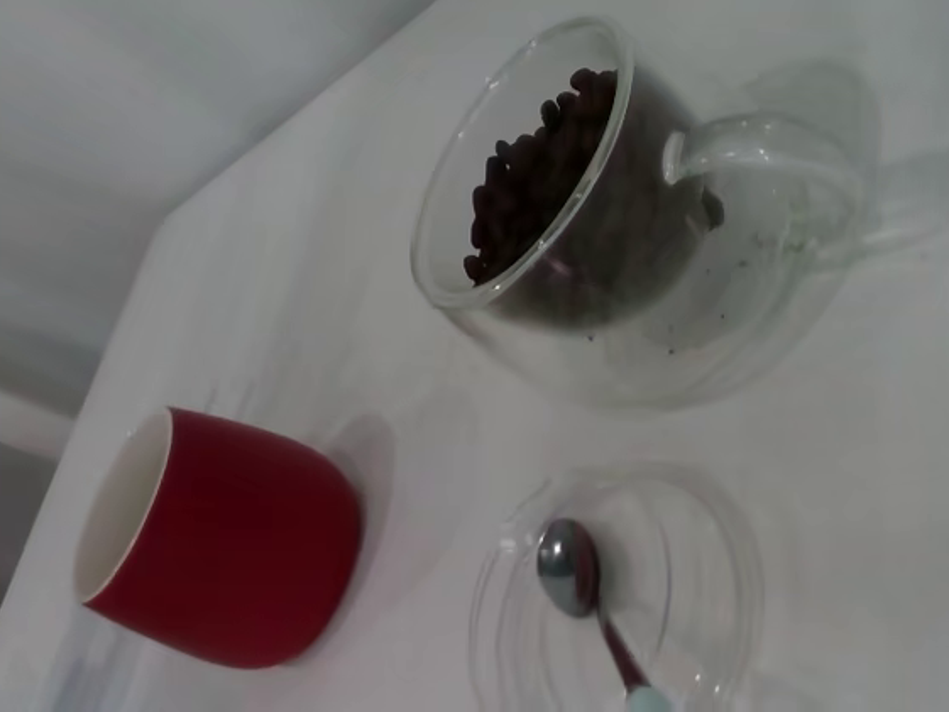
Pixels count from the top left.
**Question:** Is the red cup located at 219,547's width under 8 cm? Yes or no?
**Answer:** no

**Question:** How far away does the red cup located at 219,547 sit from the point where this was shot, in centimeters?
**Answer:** I'd estimate 36.5 cm.

